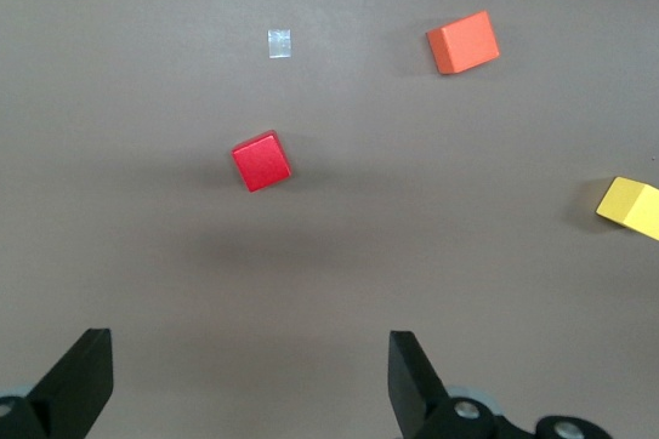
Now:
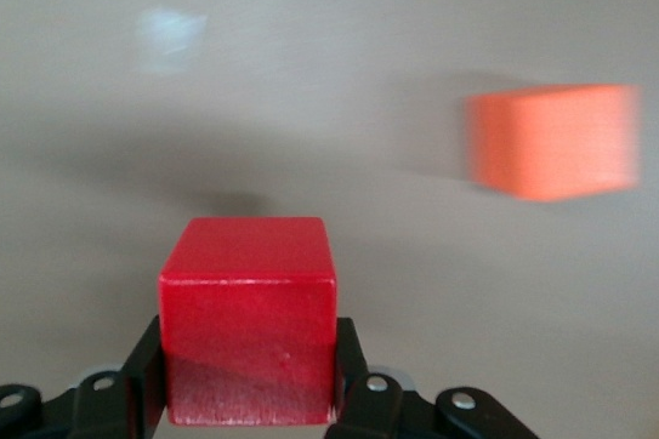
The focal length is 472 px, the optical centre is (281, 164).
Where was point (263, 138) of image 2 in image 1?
[332, 74]
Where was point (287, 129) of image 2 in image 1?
[341, 68]
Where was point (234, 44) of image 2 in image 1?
[310, 36]
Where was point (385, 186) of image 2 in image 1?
[393, 84]
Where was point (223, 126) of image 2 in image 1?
[313, 73]
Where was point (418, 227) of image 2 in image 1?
[413, 100]
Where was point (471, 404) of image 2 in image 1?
on the gripper
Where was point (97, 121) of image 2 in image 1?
[259, 83]
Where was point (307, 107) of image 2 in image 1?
[348, 56]
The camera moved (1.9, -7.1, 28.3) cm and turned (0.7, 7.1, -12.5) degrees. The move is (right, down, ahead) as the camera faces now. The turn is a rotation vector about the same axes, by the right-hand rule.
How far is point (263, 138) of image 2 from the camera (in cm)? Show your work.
In image 1: (332, 74)
Lens distortion: small
Without the rotation = (332, 74) rotated by (-0.7, -7.1, 12.5) degrees = (291, 87)
Disparity in y = 87 - 138 = -51 px
Pixels from centre = 87 - 164 = -77 px
Depth = (focal length · move down - pixels from centre · move ahead) / disparity = (472 · (-7.1) - (-77) · 28.3) / (-51) = (-3351.2 - (-2179.1)) / (-51) = -1172.1 / (-51) = 23.0 cm
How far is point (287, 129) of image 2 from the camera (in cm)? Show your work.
In image 1: (341, 68)
Lens distortion: small
Without the rotation = (341, 68) rotated by (-0.7, -7.1, 12.5) degrees = (301, 84)
Disparity in y = 84 - 129 = -45 px
Pixels from centre = 84 - 164 = -80 px
Depth = (focal length · move down - pixels from centre · move ahead) / disparity = (472 · (-7.1) - (-80) · 28.3) / (-45) = (-3351.2 - (-2264)) / (-45) = -1087.2 / (-45) = 24.2 cm
